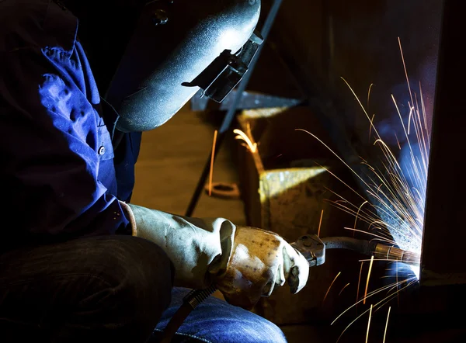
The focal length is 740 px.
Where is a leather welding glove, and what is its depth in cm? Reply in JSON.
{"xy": [222, 254], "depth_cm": 122.5}
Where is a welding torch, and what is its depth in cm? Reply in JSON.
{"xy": [312, 257], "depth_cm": 127.9}
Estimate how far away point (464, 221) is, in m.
1.14
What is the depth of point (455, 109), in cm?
106.6
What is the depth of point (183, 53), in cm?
121.1
